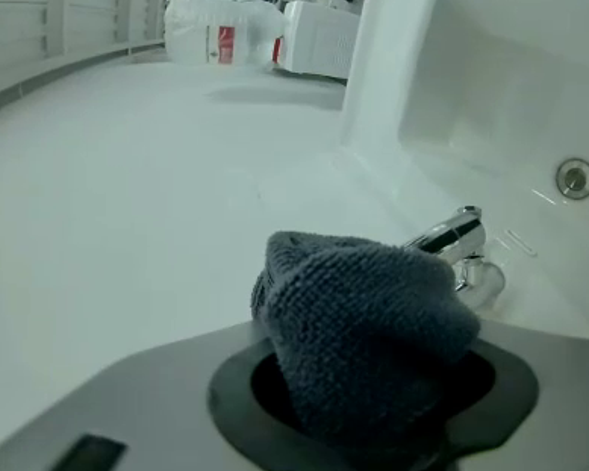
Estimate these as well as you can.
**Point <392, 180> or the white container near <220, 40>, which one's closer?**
Point <392, 180>.

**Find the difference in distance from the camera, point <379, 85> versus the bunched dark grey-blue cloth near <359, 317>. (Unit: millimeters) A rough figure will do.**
335 mm.

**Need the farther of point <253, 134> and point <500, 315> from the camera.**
Point <253, 134>.

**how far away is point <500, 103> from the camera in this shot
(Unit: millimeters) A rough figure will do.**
245 mm.

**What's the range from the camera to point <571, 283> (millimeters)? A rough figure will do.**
145 mm.

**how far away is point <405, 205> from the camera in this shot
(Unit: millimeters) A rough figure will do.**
395 mm.

